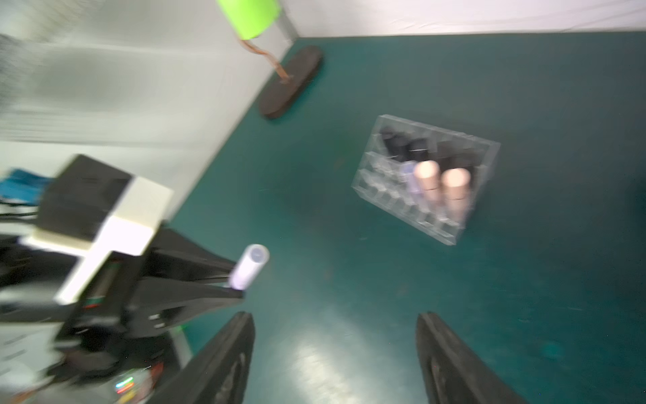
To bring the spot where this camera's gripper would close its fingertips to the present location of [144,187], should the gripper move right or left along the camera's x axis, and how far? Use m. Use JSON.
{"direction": "left", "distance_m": 0.106}

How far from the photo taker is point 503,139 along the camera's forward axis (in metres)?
0.309

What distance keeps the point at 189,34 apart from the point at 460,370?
729 millimetres

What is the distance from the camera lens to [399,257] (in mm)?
307

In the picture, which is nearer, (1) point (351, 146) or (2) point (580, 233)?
(2) point (580, 233)

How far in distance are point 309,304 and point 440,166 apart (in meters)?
0.252

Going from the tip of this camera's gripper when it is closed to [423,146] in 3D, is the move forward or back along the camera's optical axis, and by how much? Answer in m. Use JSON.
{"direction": "forward", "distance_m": 0.157}

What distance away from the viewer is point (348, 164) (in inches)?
16.32

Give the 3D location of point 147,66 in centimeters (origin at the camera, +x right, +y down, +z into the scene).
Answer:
(-41.2, -27.5, 51.0)

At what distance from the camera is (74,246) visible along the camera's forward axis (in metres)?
0.121

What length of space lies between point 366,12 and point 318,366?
0.646 metres

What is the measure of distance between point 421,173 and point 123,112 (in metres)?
0.643

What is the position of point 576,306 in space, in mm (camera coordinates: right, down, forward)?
(235, 98, 215)

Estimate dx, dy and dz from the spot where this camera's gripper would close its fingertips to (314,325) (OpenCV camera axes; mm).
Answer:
(-22, 119, 227)

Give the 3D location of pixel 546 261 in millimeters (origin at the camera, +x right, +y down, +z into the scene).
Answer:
(229, 63, 238)

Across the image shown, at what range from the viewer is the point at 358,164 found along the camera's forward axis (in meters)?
0.405

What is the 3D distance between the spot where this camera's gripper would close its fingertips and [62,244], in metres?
0.145

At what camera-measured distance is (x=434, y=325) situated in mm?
83

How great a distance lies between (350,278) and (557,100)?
35.4 cm

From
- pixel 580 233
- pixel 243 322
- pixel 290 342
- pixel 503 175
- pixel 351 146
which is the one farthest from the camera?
pixel 351 146

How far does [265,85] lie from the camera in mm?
691

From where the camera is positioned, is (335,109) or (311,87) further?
(311,87)

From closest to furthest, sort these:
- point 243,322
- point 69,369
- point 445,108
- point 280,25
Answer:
point 243,322
point 69,369
point 445,108
point 280,25

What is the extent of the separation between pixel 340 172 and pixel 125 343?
333mm

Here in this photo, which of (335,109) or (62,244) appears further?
(335,109)

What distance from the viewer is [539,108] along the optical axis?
0.304 metres

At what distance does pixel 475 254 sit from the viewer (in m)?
0.270
